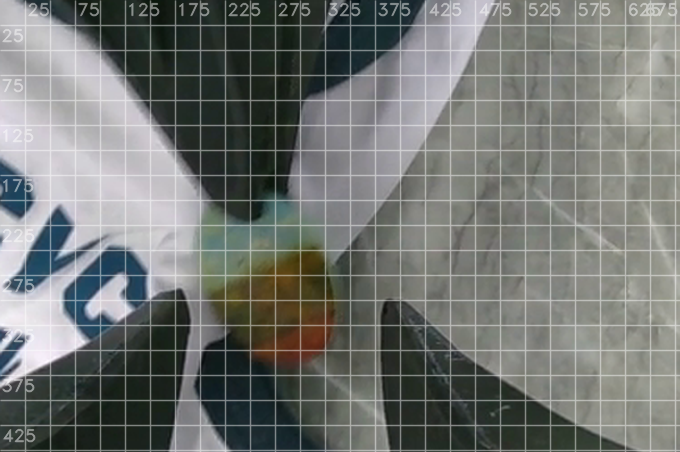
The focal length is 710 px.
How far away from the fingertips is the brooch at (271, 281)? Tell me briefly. Distance from the fingertips to the brooch at (271, 281): 12 millimeters.
